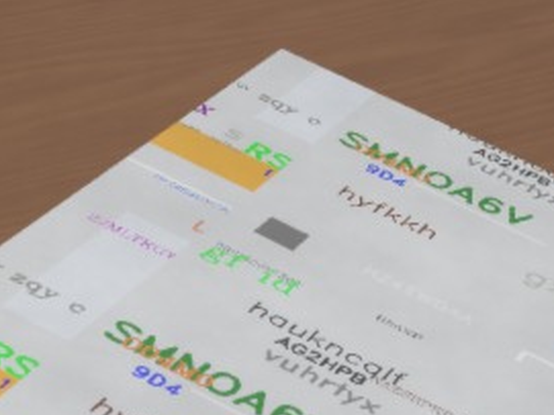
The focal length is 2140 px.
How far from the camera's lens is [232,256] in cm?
69.2

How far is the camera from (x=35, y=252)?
0.67 meters

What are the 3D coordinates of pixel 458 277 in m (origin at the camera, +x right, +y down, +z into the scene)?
(0.061, 0.023, 0.718)

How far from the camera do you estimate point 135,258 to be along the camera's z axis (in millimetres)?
677

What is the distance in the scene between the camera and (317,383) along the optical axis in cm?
64.4

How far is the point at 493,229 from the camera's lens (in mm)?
752

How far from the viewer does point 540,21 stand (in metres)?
0.92

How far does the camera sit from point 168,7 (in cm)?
83.7

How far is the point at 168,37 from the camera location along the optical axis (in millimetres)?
814

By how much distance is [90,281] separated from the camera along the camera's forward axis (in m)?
0.66
